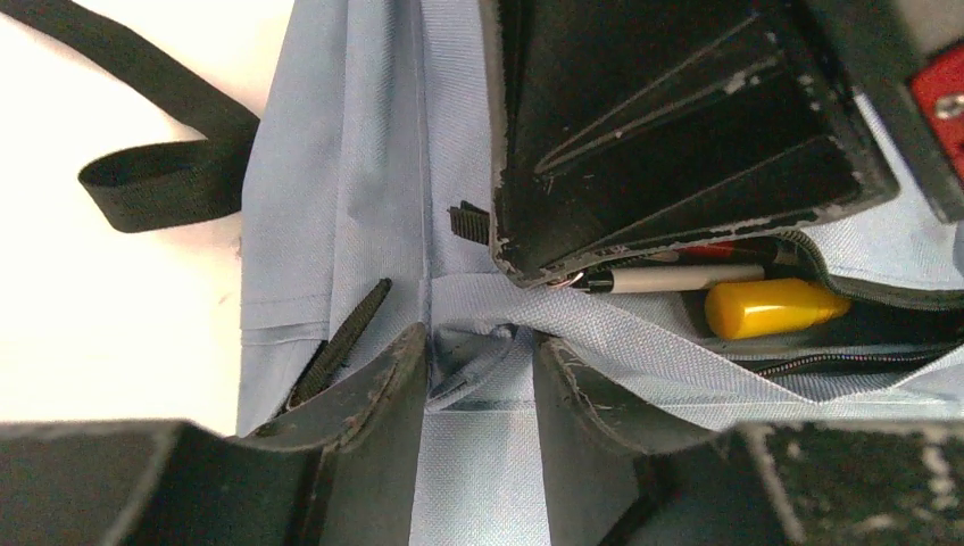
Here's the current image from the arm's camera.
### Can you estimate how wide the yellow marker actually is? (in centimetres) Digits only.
2.0

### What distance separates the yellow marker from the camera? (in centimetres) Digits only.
18.0

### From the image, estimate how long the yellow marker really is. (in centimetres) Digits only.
5.6

